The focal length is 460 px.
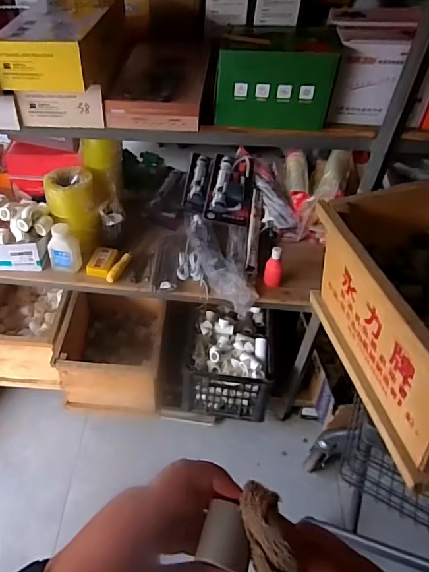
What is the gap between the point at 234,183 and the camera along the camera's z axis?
59.87 inches

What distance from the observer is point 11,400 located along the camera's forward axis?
1.61 meters

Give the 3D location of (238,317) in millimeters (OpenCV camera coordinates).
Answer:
(67, 105, 1620)

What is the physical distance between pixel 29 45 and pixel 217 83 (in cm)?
34.1

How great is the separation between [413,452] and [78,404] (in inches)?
40.82

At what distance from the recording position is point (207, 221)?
1.41m

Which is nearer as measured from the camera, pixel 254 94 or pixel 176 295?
pixel 254 94

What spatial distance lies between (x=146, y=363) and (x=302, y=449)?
608 millimetres

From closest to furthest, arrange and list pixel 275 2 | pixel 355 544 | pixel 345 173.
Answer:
pixel 275 2
pixel 355 544
pixel 345 173

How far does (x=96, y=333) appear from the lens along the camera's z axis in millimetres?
1753

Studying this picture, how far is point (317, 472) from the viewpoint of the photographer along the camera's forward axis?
4.766ft

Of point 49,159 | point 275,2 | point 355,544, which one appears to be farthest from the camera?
point 49,159

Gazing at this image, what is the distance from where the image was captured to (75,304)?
1.46m

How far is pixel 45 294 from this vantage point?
1.66 metres

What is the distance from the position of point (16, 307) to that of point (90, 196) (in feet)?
2.17

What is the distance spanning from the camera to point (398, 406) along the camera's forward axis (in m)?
0.76

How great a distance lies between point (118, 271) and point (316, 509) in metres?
0.88

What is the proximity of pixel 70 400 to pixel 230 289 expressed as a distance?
653mm

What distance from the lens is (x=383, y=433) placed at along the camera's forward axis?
799mm

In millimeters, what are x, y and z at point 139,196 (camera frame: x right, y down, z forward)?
(-277, -321, 1588)

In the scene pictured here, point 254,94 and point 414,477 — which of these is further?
point 254,94

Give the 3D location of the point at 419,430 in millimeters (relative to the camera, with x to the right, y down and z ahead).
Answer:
(279, 202, 721)
